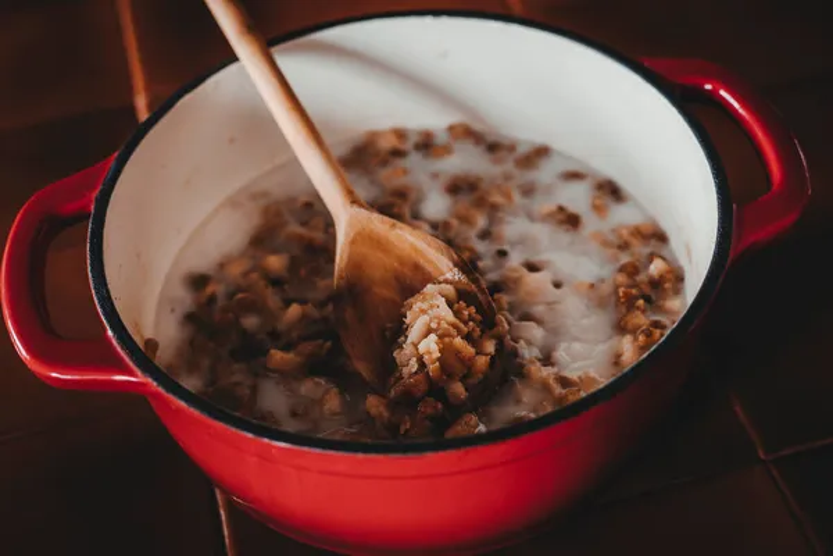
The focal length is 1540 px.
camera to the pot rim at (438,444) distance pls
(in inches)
The camera is 20.6 in from the pot rim at (438,444).
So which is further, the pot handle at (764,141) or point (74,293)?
That's point (74,293).
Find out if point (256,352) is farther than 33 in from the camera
no
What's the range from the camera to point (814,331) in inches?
Around 27.4 in.
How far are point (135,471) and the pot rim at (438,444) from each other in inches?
I'd say 7.5 in.
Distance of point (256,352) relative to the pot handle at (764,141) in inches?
Roughly 8.9 in in a straight line.
